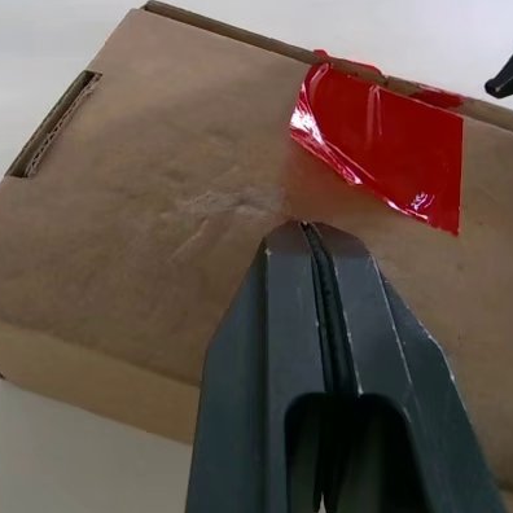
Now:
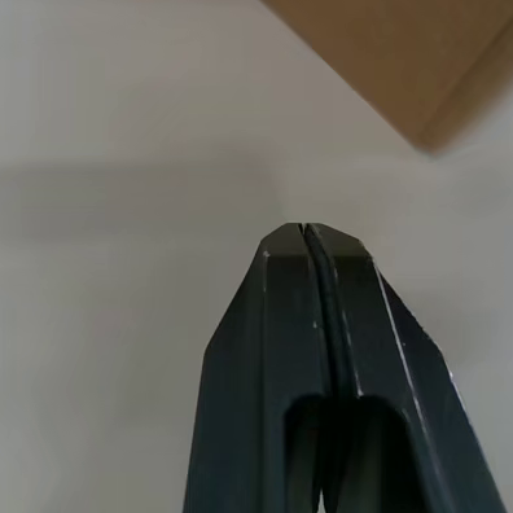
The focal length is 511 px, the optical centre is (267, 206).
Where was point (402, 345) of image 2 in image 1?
on the gripper
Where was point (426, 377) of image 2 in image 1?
on the gripper
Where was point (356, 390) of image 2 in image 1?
on the gripper
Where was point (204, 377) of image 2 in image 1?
on the gripper
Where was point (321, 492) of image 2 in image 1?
on the gripper
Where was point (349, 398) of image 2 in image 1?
on the gripper
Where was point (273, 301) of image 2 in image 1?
on the gripper
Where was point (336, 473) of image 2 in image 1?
on the gripper
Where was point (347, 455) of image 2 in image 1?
on the gripper
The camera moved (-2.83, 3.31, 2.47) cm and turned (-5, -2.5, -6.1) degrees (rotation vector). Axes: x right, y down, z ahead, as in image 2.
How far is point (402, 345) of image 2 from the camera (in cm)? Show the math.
Same point in image 1: it moves with the camera, so can't triangulate
Depth by eye: about 6.3 cm
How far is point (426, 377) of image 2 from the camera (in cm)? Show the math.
Same point in image 1: it moves with the camera, so can't triangulate
Depth by eye: about 6.0 cm
